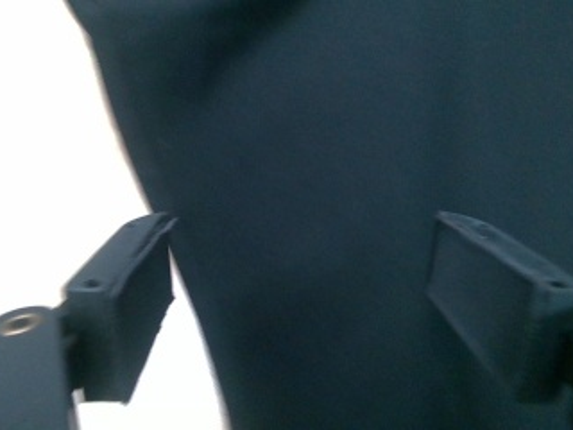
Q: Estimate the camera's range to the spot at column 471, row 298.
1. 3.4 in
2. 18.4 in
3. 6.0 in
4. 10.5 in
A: 1
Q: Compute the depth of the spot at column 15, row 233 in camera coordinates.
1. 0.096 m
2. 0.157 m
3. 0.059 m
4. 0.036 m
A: 2
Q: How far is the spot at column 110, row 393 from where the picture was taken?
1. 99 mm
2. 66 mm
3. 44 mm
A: 2
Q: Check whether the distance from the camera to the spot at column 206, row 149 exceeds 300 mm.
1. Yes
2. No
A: 2
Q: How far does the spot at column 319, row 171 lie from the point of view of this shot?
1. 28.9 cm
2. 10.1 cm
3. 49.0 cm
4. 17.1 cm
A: 4
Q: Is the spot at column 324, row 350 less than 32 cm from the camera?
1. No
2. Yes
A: 2
